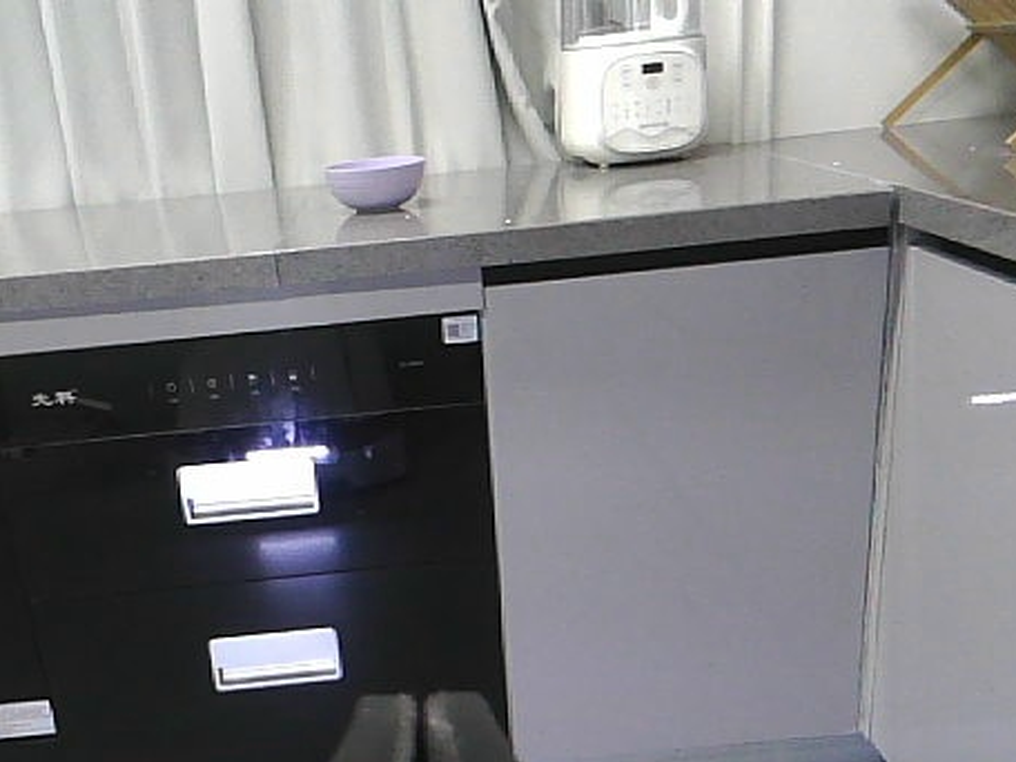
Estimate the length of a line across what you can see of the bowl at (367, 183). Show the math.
Real span: about 11.2 cm
Edges: (328, 183), (417, 183)
Apparent span = 417 - 328 = 89 px
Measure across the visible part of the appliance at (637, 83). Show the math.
Real span: about 21.5 cm
Edges: (558, 83), (702, 83)
Apparent span = 702 - 558 = 144 px
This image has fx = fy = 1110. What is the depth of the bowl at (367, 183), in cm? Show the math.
Distance from the camera = focal length * real span / apparent span = 1110 * 11.2 / 89 = 139.7 cm
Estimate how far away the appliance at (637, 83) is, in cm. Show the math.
Distance from the camera = focal length * real span / apparent span = 1110 * 21.5 / 144 = 165.7 cm
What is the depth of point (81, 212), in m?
1.698
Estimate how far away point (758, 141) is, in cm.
178.4
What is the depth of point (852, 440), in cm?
133.2
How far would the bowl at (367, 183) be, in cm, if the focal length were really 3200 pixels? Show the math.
Distance from the camera = focal length * real span / apparent span = 3200 * 11.2 / 89 = 402.7 cm
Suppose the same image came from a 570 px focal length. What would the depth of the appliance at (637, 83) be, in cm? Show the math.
Distance from the camera = focal length * real span / apparent span = 570 * 21.5 / 144 = 85.1 cm
